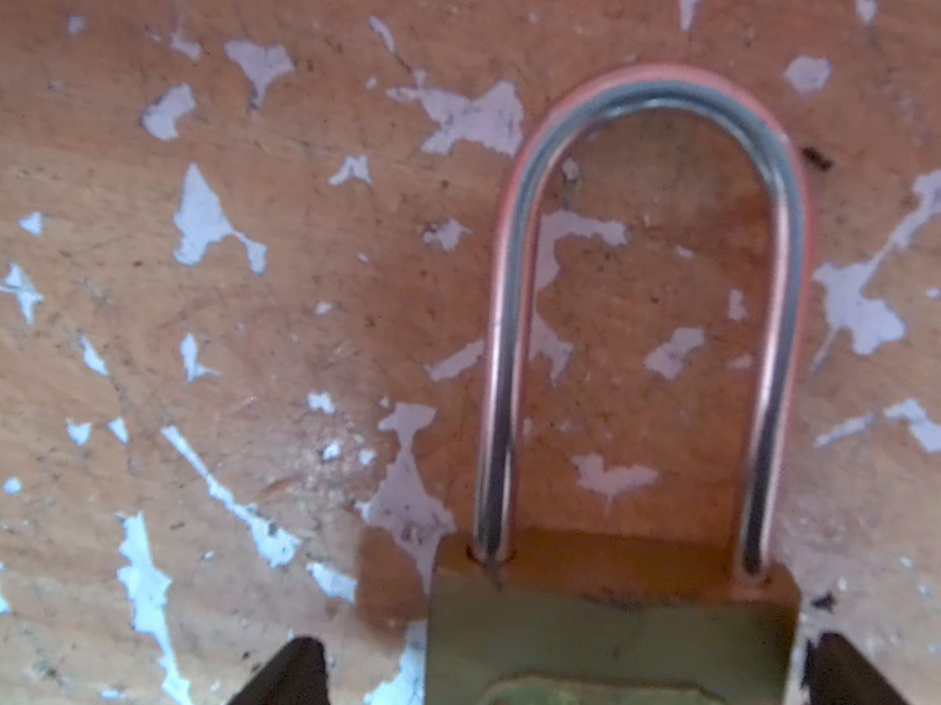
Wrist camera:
1. in the photo, does the padlock have to go down or up to get to the shackle?
up
2. In this image, should the gripper shift left or right to widen the gap between itself and the shackle?
left
3. Is 5 centimetres of forward travel too little to carry the fingertips to the point where they line up with the shackle? (yes/no)
no
